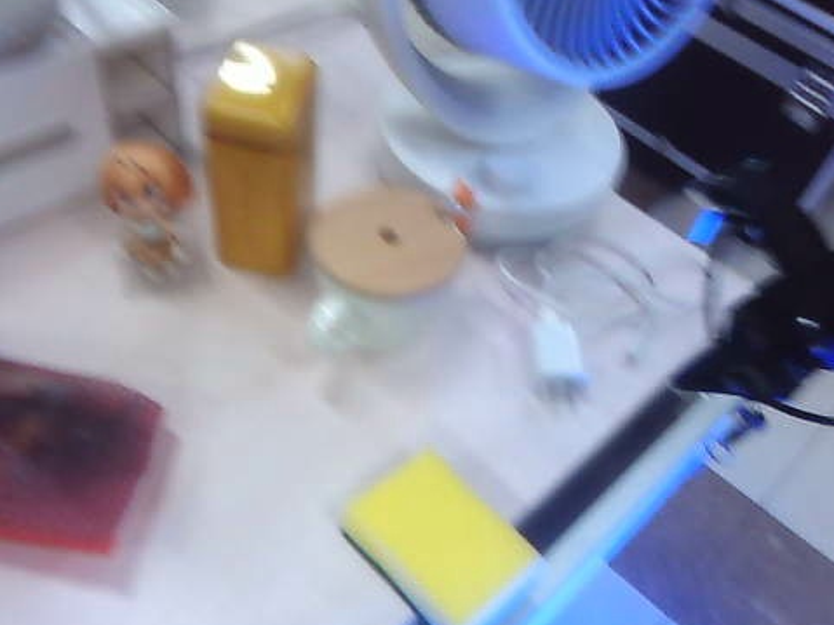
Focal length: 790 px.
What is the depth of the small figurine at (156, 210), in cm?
51.1
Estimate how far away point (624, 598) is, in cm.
131.9
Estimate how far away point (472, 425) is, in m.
0.54
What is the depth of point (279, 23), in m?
0.80
